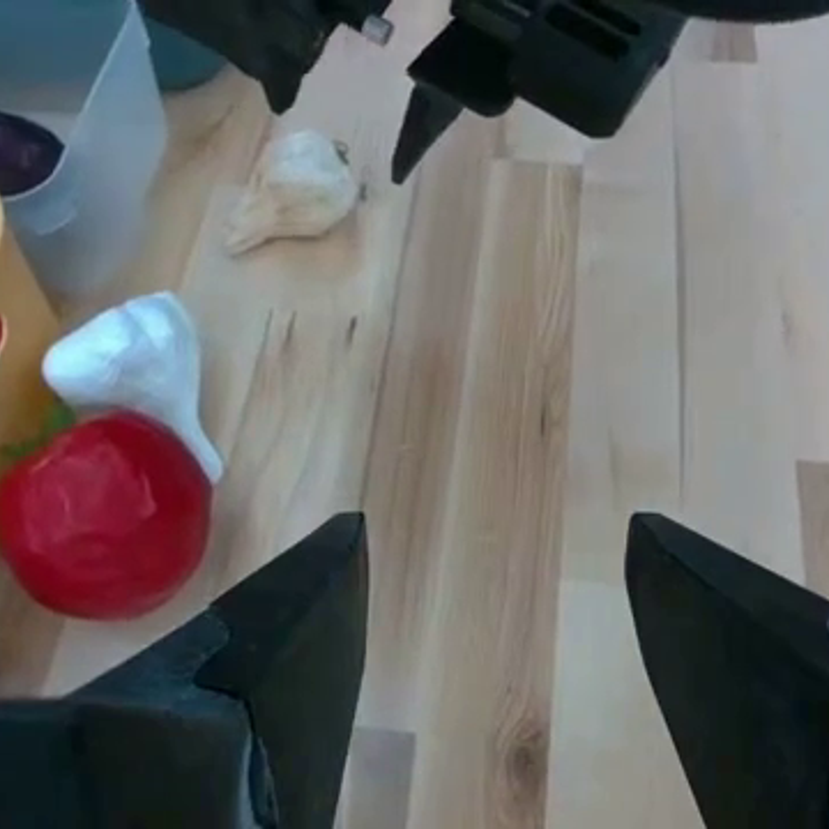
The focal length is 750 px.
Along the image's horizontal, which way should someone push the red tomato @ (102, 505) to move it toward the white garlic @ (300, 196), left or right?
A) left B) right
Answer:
B) right
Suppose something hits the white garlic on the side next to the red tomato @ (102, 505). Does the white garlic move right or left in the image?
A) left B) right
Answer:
B) right
